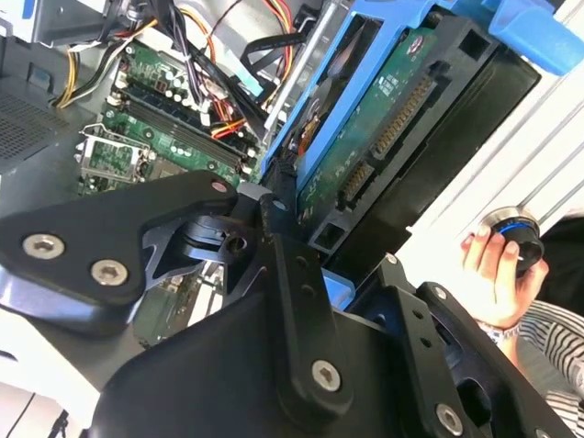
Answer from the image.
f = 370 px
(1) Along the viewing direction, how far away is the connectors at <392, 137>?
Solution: 0.103 m
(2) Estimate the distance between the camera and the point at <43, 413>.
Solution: 1.223 m
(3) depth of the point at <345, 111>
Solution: 0.127 m
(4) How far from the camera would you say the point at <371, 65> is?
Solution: 0.121 m
